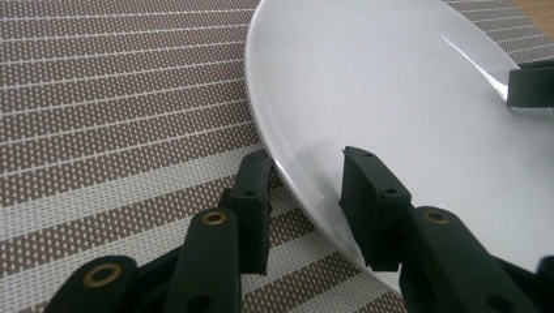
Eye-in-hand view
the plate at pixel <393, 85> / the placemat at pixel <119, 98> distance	14.3 centimetres
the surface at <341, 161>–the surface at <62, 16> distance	14.6 centimetres
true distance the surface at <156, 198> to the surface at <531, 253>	15.4 centimetres
